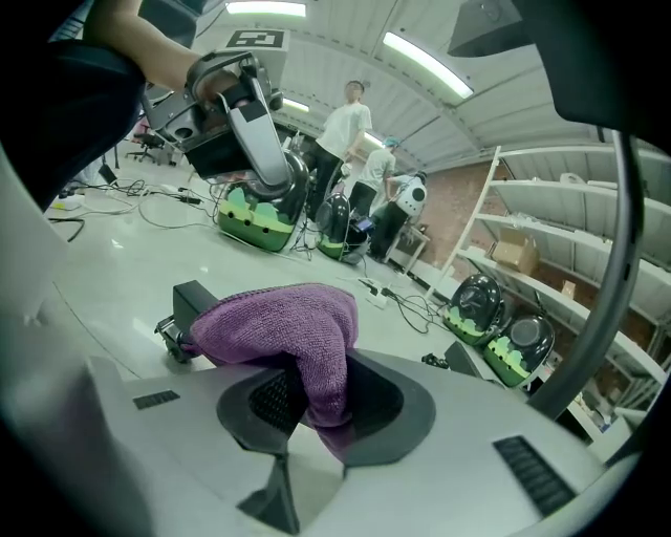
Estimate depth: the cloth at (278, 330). 76 mm.
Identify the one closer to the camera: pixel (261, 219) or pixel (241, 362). Pixel (241, 362).
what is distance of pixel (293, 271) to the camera 574 mm.
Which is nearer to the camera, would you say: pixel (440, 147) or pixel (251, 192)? Pixel (251, 192).
